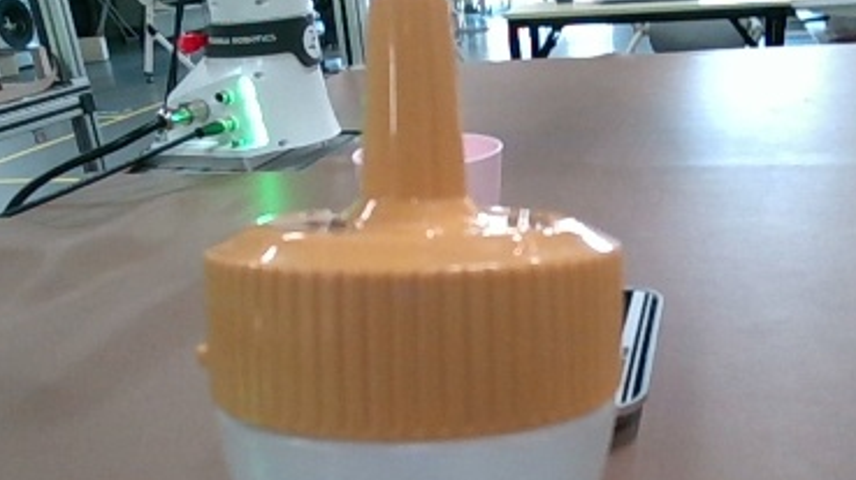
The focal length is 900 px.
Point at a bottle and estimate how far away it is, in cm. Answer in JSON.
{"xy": [411, 355], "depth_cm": 9.1}
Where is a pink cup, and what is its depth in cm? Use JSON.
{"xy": [483, 151], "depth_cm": 45.5}
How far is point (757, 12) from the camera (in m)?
2.504
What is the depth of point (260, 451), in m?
0.099
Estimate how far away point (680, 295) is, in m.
0.576
